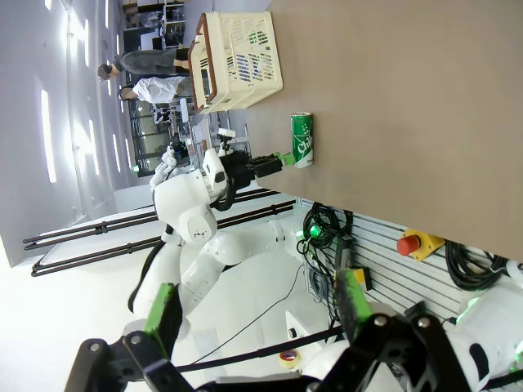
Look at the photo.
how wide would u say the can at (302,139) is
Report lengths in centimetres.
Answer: 5.3 centimetres
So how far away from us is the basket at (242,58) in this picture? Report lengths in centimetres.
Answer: 74.5 centimetres
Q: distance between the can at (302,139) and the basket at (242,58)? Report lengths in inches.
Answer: 11.4 inches
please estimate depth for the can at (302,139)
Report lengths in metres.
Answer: 0.708 metres
